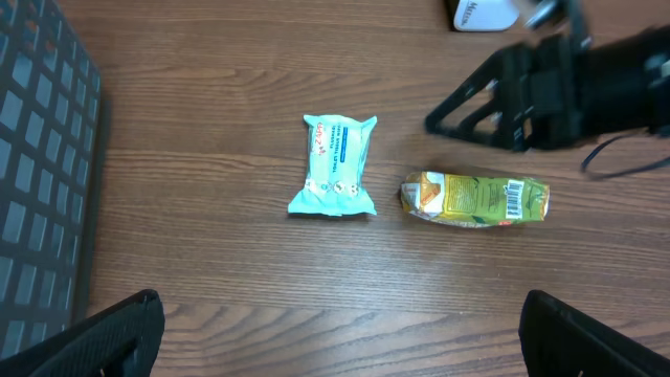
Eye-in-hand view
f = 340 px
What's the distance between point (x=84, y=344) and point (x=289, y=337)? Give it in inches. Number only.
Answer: 10.5
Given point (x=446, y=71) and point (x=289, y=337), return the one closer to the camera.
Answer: point (x=289, y=337)
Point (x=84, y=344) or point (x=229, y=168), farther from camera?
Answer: point (x=229, y=168)
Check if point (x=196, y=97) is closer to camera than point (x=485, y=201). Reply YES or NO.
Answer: NO
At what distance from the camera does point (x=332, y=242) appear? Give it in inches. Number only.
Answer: 13.7
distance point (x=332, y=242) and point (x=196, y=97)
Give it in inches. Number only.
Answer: 9.6
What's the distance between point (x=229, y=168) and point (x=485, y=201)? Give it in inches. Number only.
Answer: 10.5
